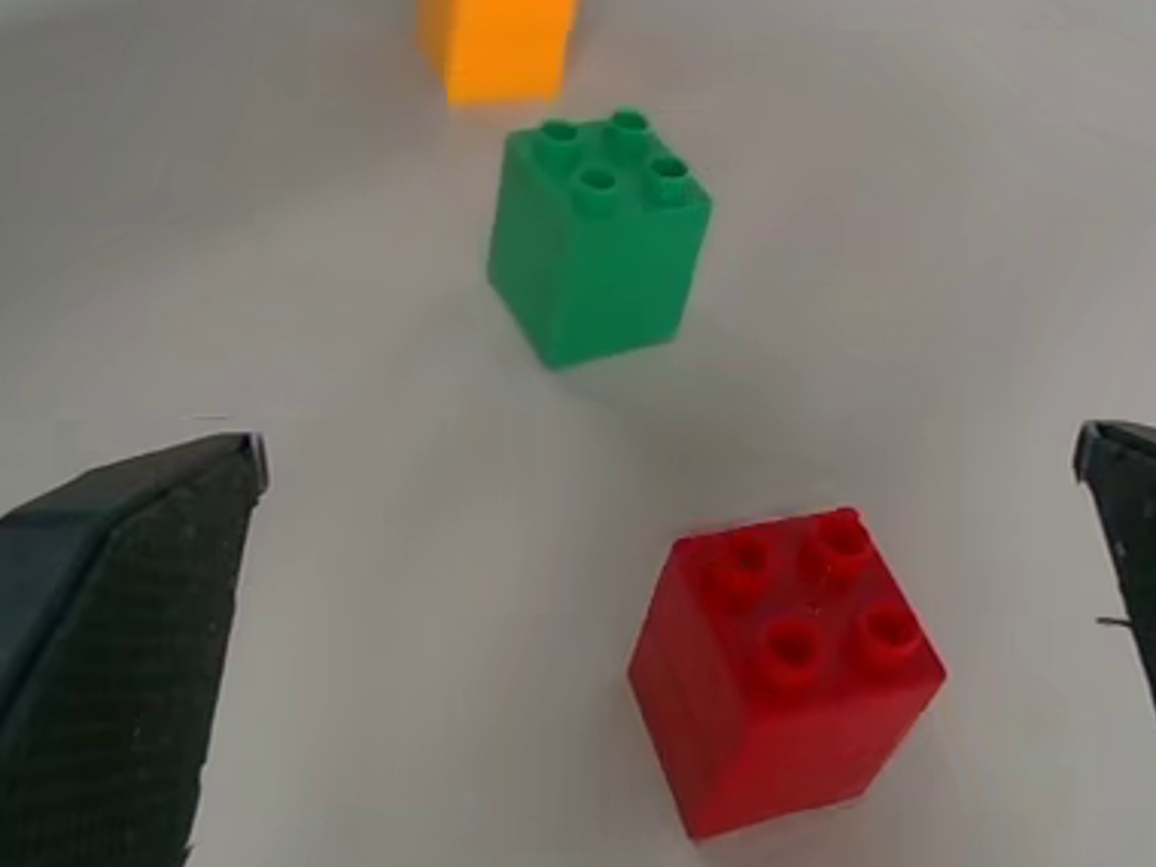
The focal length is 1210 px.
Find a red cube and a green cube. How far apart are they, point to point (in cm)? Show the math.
Red cube: at (786, 667), depth ~ 16.3 cm
Green cube: at (597, 235), depth ~ 22.6 cm
Difference across the image ~ 7.1 cm
Depth difference = 22.6 - 16.3 = 6.3 cm
Distance = sqrt(difference across the image**2 + depth difference**2) = sqrt(7.1**2 + 6.3**2) = 9.5 cm
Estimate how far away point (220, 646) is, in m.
0.09
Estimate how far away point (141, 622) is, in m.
0.08
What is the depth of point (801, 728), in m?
0.17
